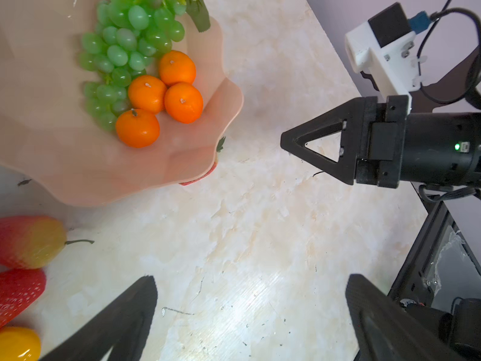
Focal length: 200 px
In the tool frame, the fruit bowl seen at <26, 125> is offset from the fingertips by 195 millimeters to the left, 44 millimeters up and 114 millimeters forward.
